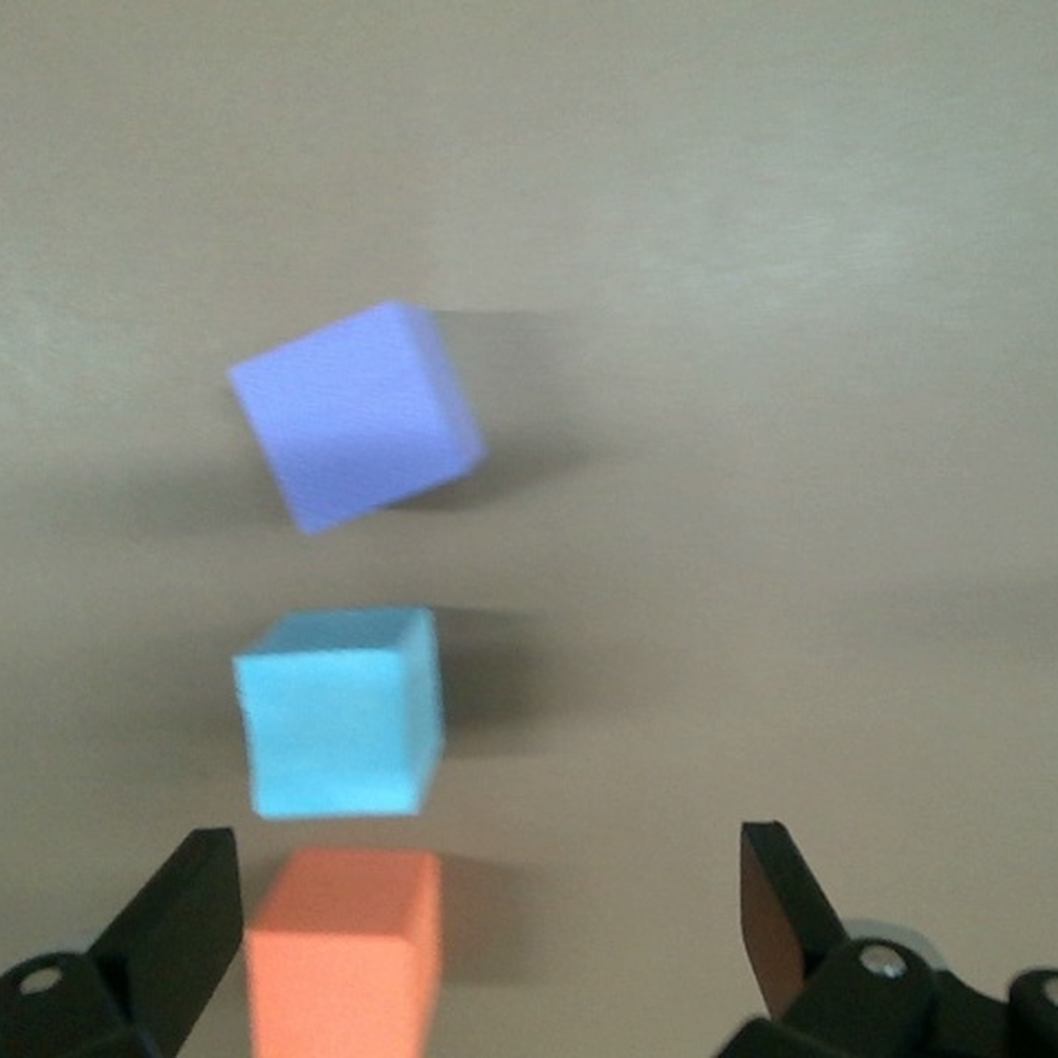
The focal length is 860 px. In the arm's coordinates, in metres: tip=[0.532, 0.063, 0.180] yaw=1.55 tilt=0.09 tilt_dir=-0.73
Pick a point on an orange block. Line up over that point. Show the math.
Orange block: pixel (344, 935)
Spot straight below the gripper: (541, 600)
Gap right in the image ~ -0.074 m
Gap up in the image ~ -0.122 m
Image right, in the arm's axes = (cos(yaw), sin(yaw)) = (cos(1.55), sin(1.55)) = (0.021, 1.000)
Image up, in the arm's axes = (-sin(yaw), cos(yaw)) = (-1.000, 0.021)
Move = gap right * image right + gap up * image up = -0.074 * (0.021, 1.000) + (-0.122) * (-1.000, 0.021) = (0.120, -0.077) m
New position = tip + move = (0.532, 0.063) + (0.120, -0.077) = (0.652, -0.014) m
Distance to move = sqrt(0.120**2 + (-0.077)**2) = 0.143 m
Lined up already (within 0.02 m)? 0.143 >= 0.02, so no
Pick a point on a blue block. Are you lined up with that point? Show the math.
Blue block: pixel (358, 413)
Spot straight below the gripper: (541, 600)
Gap right in the image ~ -0.053 m
Gap up in the image ~ 0.078 m
Image right, in the arm's axes = (cos(yaw), sin(yaw)) = (cos(1.55), sin(1.55)) = (0.021, 1.000)
Image up, in the arm's axes = (-sin(yaw), cos(yaw)) = (-1.000, 0.021)
Move = gap right * image right + gap up * image up = -0.053 * (0.021, 1.000) + 0.078 * (-1.000, 0.021) = (-0.079, -0.051) m
New position = tip + move = (0.532, 0.063) + (-0.079, -0.051) = (0.453, 0.012) m
Distance to move = sqrt((-0.079)**2 + (-0.051)**2) = 0.094 m
Lined up (within 0.02 m)? 0.094 >= 0.02, so no
